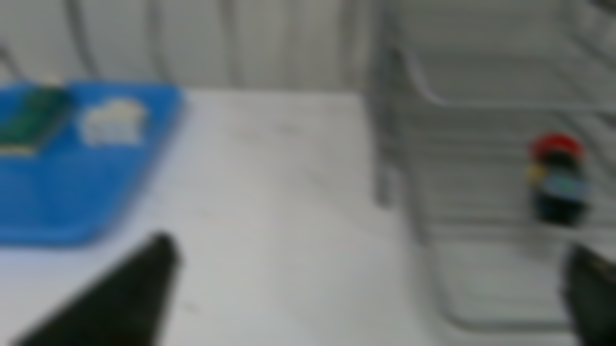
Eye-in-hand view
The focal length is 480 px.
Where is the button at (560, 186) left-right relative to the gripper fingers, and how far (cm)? 17.6 centimetres to the right
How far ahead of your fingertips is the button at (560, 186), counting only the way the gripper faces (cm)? approximately 22.0 centimetres
